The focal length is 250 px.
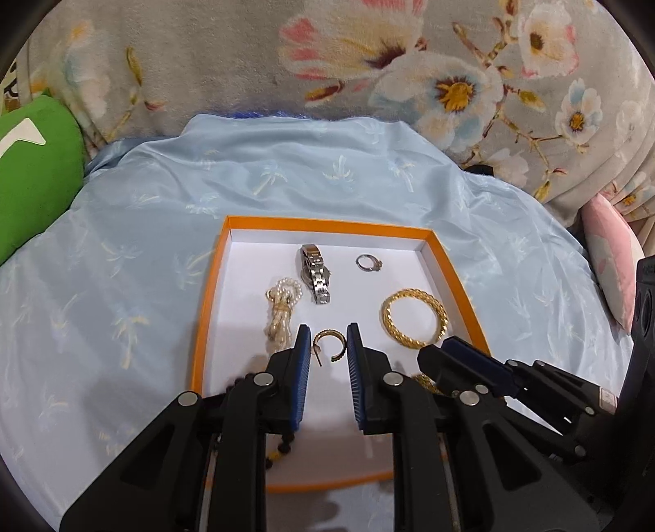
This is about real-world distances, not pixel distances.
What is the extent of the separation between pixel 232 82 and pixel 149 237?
0.772 ft

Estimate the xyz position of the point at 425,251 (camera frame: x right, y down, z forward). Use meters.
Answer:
(0.105, -0.016, 0.255)

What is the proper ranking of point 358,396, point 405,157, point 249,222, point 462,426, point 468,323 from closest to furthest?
point 462,426 < point 358,396 < point 468,323 < point 249,222 < point 405,157

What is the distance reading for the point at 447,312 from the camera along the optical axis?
0.212 m

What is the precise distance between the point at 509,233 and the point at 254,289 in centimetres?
35.8

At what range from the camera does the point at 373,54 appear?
239 mm

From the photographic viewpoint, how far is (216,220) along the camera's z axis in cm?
24.3

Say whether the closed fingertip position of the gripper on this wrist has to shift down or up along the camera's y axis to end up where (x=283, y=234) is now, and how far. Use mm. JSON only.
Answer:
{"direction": "up", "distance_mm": 64}

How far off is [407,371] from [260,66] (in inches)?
15.04

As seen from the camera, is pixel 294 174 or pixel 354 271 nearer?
pixel 354 271

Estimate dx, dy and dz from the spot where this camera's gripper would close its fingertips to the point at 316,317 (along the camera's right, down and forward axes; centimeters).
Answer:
(-0.8, 0.5, 6.1)

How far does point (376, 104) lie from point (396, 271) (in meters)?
0.254

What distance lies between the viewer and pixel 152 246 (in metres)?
0.201

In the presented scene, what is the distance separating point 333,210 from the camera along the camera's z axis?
28.0cm

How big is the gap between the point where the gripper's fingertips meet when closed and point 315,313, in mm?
65

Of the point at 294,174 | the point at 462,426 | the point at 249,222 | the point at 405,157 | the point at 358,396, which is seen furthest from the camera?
the point at 405,157

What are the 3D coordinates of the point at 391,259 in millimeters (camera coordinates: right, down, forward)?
(64, -6, 248)

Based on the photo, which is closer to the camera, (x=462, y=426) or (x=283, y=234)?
(x=462, y=426)

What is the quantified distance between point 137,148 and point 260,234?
0.926ft

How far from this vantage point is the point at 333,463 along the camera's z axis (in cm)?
12.0

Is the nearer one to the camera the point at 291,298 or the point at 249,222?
the point at 291,298

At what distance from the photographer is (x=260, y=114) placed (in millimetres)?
311

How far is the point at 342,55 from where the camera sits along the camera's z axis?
241mm

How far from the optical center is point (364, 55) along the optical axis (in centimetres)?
24.1

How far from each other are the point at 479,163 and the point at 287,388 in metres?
0.515

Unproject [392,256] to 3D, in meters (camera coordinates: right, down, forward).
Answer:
(0.067, -0.009, 0.251)

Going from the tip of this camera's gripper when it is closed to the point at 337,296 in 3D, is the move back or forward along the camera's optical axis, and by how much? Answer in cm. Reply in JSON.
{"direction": "forward", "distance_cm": 7.8}
